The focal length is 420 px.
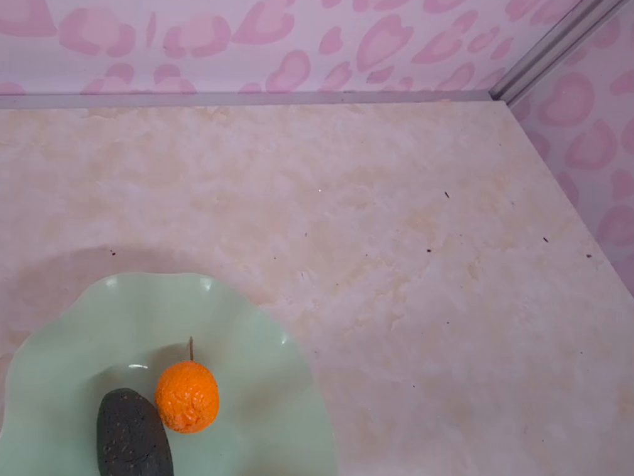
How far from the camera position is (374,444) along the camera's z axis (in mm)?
387

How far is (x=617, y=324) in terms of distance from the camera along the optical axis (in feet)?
2.080

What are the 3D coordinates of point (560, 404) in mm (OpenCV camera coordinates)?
(242, 166, 521)

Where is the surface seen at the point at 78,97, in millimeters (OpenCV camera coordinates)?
(-255, -145, 417)

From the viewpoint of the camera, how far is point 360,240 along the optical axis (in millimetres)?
497

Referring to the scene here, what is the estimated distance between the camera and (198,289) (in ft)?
1.017

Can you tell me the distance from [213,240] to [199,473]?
0.197 metres

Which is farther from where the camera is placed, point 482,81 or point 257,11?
point 482,81

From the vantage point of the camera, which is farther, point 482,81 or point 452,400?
point 482,81

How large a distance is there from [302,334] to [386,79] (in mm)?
407

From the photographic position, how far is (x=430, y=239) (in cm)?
55.2

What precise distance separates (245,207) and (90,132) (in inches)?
6.86

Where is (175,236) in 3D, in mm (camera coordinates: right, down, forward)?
(-135, -2, 384)

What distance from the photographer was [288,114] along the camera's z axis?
542 mm

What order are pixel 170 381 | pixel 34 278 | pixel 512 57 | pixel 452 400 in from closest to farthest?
pixel 170 381 < pixel 34 278 < pixel 452 400 < pixel 512 57

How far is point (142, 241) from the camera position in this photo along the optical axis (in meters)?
0.365

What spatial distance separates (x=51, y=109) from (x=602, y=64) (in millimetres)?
737

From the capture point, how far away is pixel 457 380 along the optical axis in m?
0.468

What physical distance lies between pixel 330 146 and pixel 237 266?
8.37 inches

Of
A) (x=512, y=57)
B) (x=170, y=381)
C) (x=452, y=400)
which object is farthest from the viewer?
(x=512, y=57)

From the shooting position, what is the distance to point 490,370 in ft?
1.630

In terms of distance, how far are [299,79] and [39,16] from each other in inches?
12.68

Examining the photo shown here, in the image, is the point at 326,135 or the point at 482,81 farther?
the point at 482,81
